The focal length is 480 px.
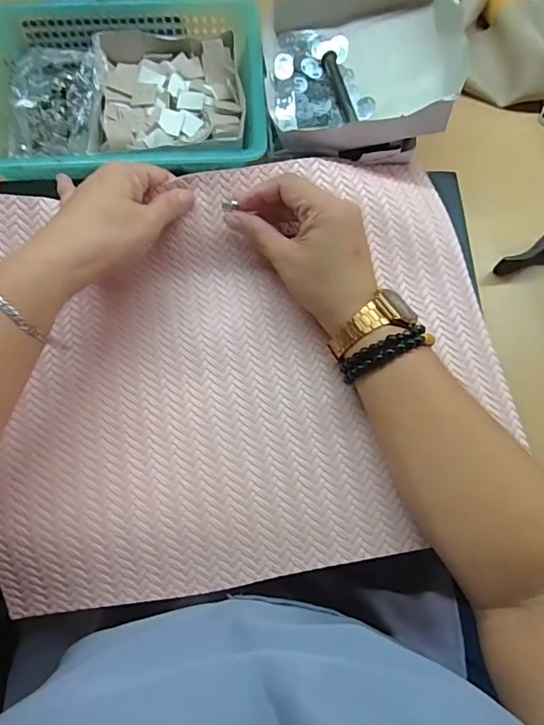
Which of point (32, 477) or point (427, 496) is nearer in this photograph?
point (427, 496)

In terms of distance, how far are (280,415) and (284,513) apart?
0.07m

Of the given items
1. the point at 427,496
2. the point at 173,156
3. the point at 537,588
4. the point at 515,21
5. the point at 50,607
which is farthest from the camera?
the point at 515,21

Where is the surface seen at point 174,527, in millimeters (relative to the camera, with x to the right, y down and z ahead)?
(-69, 117, 334)

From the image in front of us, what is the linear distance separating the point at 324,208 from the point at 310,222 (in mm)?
13

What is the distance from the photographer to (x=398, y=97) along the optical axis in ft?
1.35

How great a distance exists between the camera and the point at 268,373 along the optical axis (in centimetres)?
36.9

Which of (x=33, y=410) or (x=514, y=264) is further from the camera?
(x=514, y=264)

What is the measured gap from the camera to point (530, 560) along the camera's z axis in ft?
0.87

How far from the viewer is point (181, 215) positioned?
36.3cm

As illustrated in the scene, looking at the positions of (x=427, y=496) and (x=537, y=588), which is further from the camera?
(x=427, y=496)

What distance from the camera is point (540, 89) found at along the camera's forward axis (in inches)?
18.05

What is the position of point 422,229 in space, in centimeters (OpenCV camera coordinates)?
(12.3, -10.9, 39.8)

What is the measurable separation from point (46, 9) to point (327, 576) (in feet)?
1.82

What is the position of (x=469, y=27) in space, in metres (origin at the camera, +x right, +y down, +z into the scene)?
(0.200, -0.342, 0.497)

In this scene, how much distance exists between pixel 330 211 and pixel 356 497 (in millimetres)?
201

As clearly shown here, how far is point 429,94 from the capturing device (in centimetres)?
40.6

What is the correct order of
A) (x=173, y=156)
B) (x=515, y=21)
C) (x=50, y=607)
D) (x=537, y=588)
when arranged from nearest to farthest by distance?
(x=537, y=588) → (x=50, y=607) → (x=173, y=156) → (x=515, y=21)

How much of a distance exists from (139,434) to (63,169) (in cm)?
22.5

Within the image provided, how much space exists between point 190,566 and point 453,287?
29.5 centimetres

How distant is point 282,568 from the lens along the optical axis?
333 mm

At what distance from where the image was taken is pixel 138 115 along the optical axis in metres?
0.42

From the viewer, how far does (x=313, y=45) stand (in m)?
0.43
